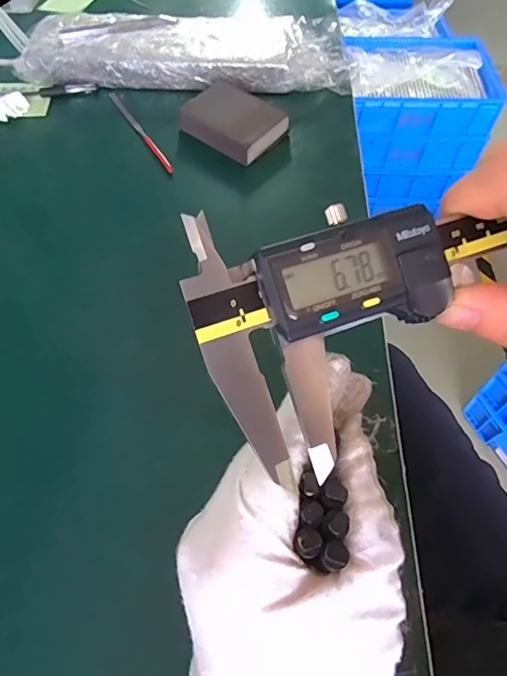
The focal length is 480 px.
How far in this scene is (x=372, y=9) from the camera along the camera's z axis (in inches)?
52.14

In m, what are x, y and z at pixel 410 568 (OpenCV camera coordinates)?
(0.093, 0.137, 0.296)

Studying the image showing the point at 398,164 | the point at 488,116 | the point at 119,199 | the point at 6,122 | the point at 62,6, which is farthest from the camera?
the point at 398,164

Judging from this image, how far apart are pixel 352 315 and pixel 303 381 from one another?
0.025 meters

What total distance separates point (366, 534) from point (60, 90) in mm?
580

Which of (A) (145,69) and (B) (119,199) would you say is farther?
(B) (119,199)

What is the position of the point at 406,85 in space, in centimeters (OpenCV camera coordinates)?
(35.7, -58.8, 111.6)

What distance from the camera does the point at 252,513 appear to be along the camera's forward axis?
0.144m

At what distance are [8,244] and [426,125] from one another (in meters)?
1.008

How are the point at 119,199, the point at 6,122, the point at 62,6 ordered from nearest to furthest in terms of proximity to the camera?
the point at 6,122 → the point at 119,199 → the point at 62,6

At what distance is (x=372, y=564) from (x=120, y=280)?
0.513 meters

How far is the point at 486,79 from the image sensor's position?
3.705ft

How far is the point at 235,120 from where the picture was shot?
0.475 m

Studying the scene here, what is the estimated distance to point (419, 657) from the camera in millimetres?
274

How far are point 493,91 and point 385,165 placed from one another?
0.281 metres

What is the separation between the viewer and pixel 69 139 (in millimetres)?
543

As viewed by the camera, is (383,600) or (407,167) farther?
(407,167)

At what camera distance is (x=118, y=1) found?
0.667 m

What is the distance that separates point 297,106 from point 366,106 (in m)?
0.658

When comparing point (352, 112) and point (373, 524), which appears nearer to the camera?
point (373, 524)

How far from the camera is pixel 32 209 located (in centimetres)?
54.7

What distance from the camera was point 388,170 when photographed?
1.251 m

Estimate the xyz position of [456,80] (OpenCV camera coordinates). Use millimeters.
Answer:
(474, -602, 1121)
